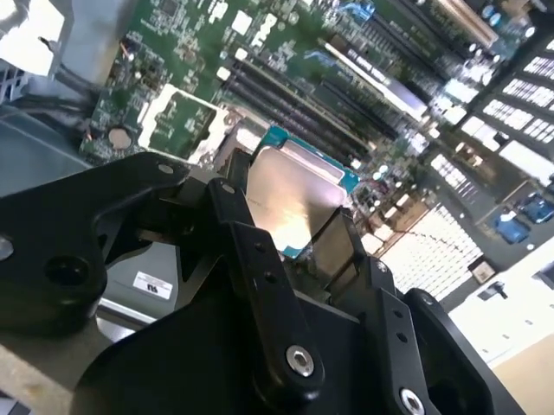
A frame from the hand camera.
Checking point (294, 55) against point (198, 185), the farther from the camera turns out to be point (294, 55).
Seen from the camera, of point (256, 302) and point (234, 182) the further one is point (234, 182).
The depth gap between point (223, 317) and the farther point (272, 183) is 0.066 m.
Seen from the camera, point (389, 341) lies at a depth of 0.080 m.
